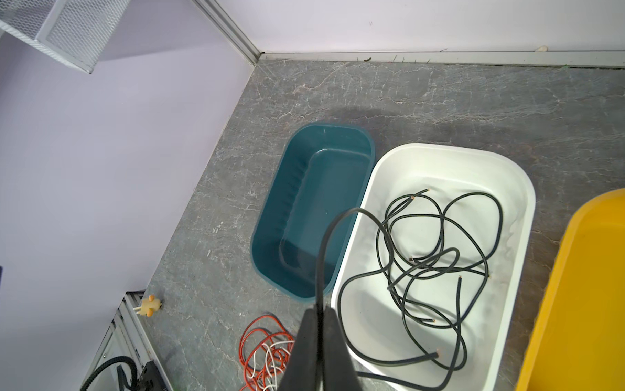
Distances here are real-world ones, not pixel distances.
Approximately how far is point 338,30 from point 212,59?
36.5 cm

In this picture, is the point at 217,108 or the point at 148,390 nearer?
the point at 148,390

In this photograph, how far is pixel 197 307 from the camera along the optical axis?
502mm

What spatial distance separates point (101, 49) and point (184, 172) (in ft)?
1.131

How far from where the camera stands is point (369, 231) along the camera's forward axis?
320mm

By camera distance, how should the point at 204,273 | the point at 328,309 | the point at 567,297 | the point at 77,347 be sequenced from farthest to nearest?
1. the point at 77,347
2. the point at 204,273
3. the point at 567,297
4. the point at 328,309

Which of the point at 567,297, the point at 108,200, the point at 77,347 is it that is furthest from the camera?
the point at 77,347

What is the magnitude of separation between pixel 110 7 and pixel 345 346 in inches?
20.19

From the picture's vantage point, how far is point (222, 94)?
67.3cm

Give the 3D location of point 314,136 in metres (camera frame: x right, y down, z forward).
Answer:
(0.004, -0.097, 0.401)

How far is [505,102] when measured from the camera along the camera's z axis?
30.1cm

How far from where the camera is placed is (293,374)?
0.063 metres

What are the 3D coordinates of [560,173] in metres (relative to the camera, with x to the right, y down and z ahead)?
(0.281, -0.023, 0.253)

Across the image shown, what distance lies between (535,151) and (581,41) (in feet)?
0.491

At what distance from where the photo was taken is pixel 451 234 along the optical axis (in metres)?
0.290

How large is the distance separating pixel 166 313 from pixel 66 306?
242mm

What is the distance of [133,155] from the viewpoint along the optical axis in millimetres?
563

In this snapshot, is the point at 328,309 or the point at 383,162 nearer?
the point at 328,309

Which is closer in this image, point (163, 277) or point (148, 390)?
point (148, 390)

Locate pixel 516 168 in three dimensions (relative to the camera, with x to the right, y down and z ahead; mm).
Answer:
(202, -25, 223)

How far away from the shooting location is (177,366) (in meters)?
0.486

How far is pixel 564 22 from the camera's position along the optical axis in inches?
10.58

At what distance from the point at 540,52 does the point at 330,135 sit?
30.4 cm
